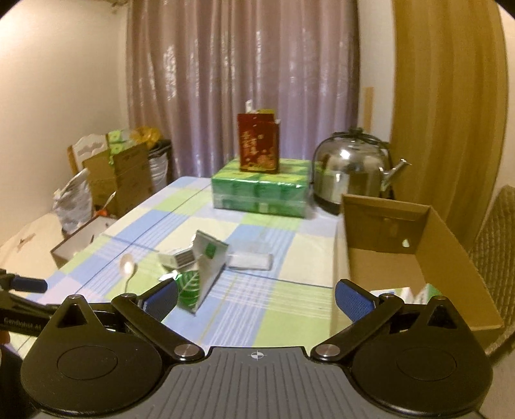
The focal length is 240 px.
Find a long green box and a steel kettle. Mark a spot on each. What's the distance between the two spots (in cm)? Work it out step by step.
Long green box: at (281, 194), depth ≈ 61.5 cm
Steel kettle: at (351, 162), depth ≈ 60.2 cm
Difference across the image ≈ 21.1 cm
Depth difference = 61.5 − 60.2 = 1.3 cm
Total distance = √(difference across the image² + depth difference²) = √(21.1² + 1.3²) = 21.1 cm
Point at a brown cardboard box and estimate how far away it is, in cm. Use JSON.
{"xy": [388, 243], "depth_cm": 47.8}
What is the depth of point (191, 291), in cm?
38.1
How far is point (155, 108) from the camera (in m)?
1.69
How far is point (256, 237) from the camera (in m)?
0.56
